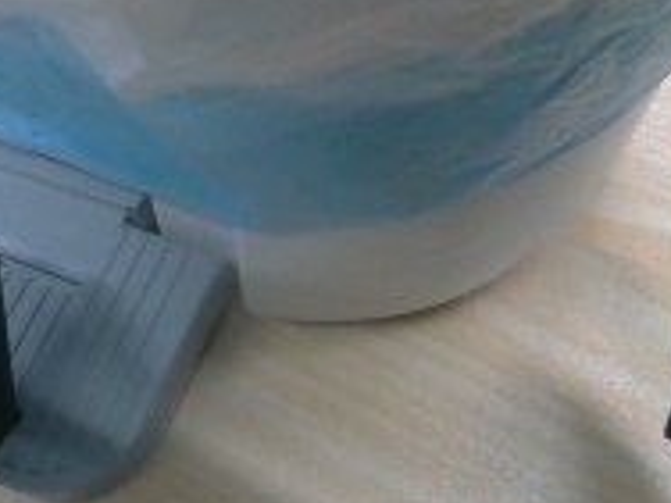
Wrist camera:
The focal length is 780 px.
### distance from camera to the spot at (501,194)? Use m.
0.09

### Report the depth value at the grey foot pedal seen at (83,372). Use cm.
10

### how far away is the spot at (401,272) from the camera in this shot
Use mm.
107

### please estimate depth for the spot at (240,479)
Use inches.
4

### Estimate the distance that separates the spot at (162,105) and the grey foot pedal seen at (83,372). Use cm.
5

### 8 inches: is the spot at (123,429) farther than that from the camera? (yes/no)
no

